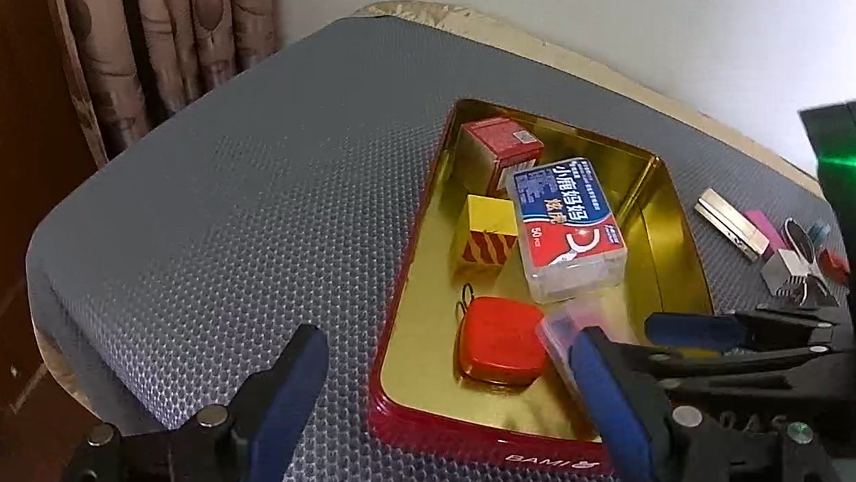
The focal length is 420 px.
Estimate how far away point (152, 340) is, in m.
0.199
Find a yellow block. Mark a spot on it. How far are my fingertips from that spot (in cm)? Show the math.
Where the fingertips would meet: at (449, 321), depth ≈ 13.1 cm
Yellow block: at (484, 238), depth ≈ 26.0 cm
Forward = object depth − fingertip depth = 26.0 − 13.1 = 12.9 cm
Right of the fingertips ≈ 2.1 cm
Down from the fingertips ≈ -1.8 cm
Distance = √(forward² + right² + down²) = √(12.9² + 2.1² + (-1.8)²) = 13.2 cm
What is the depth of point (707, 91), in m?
0.536
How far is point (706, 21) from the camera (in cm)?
47.5
